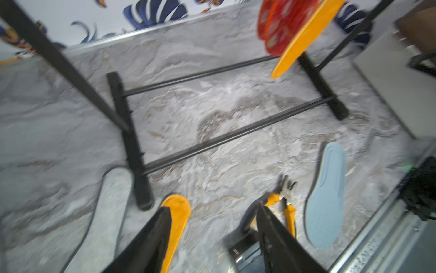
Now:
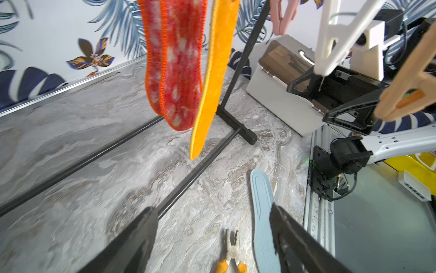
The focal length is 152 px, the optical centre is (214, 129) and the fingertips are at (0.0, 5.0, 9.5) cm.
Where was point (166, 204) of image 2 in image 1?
[240, 132]
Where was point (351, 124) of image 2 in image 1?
out of view
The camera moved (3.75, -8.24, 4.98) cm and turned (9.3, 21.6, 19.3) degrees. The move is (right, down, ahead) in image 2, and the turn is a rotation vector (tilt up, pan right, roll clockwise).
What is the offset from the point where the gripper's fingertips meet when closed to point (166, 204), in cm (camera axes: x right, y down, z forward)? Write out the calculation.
In image 1: (240, 132)
Lens distortion: small, but non-square pixels can throw off triangulation
Depth by eye ≈ 32.1 cm
Right of the camera ≈ -10.2 cm
Down from the camera ≈ 14.9 cm
From the fingertips = (right, down, depth) - fingertips = (-10.2, 14.9, 32.1) - (0.0, 5.0, 9.5) = (-10.2, 9.9, 22.6) cm
Between the fingers? no
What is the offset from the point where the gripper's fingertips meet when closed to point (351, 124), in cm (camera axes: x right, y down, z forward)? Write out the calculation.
In image 1: out of view, so can't triangulate
Depth by eye ≈ 23.6 cm
Right of the camera = (x - centre x) × depth / focal length = (351 - 214) × 23.6 / 152 = 21.3 cm
Down from the camera = (y - centre y) × depth / focal length = (124 - 129) × 23.6 / 152 = -0.8 cm
From the fingertips = (right, down, depth) - fingertips = (21.3, -0.8, 23.6) - (0.0, 5.0, 9.5) = (21.3, -5.8, 14.1) cm
Between the fingers? no
